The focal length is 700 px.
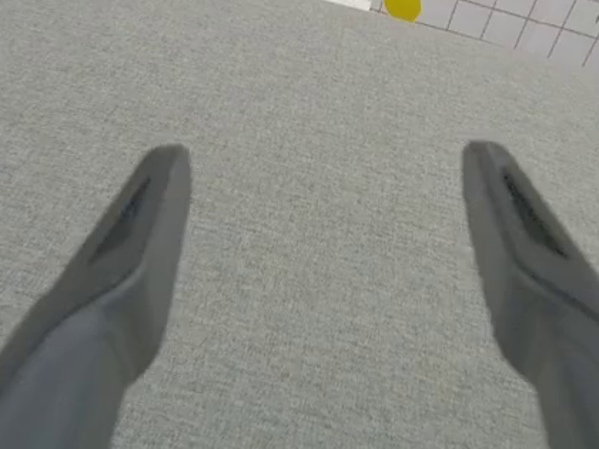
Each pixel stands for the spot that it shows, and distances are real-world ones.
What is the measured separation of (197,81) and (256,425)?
173 mm

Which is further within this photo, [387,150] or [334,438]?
[387,150]

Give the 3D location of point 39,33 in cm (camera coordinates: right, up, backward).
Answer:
(-12.9, 9.5, -33.5)

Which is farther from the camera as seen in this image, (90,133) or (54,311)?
(90,133)

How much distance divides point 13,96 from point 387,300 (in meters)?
0.18

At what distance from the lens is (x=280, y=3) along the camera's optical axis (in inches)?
16.67

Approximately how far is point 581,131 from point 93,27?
0.26 m

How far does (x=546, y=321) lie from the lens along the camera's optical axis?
0.262 ft

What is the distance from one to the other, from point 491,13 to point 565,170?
65.2 centimetres

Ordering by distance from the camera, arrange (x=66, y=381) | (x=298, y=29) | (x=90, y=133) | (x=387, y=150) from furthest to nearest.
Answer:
(x=298, y=29)
(x=387, y=150)
(x=90, y=133)
(x=66, y=381)

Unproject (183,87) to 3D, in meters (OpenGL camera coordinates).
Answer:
(-0.054, 0.065, -0.322)

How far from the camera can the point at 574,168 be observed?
336 mm

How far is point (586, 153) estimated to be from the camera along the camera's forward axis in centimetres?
34.9

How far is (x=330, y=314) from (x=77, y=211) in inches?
3.90

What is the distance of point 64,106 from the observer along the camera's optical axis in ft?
0.97

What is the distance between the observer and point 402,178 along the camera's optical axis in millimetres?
303

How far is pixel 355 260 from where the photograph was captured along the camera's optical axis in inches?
10.40

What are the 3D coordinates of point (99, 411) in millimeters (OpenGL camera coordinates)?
(-21, -19, -76)

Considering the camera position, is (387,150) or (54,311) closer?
(54,311)

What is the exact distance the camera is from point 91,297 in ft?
0.26

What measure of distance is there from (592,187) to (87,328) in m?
0.30

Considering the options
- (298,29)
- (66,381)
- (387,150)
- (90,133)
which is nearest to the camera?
(66,381)

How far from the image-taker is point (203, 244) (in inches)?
10.11
